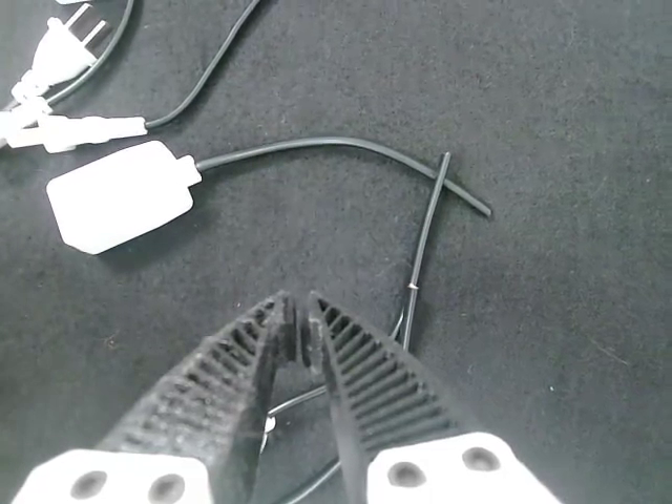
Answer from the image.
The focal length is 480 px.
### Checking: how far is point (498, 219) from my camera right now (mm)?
~189mm

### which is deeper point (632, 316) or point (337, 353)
point (632, 316)

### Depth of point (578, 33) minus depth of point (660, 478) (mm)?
~28mm

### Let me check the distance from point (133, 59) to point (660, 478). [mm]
~269mm

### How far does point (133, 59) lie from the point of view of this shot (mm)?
~214mm

